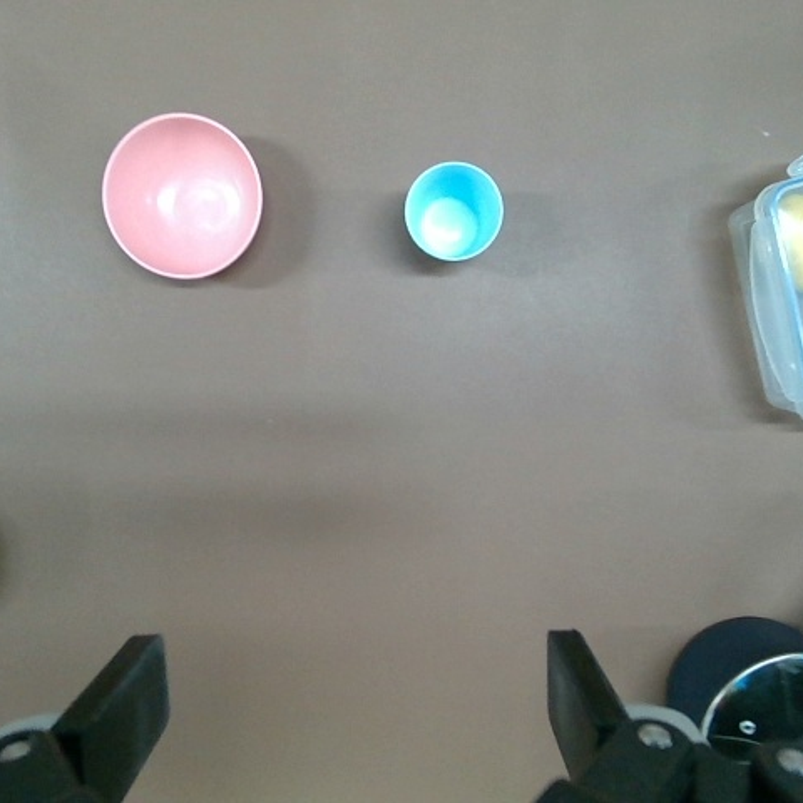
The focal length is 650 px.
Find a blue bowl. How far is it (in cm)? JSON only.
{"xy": [452, 201], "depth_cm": 58.0}
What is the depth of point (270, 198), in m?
0.589
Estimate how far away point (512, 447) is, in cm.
61.1
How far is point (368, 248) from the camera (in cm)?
59.3
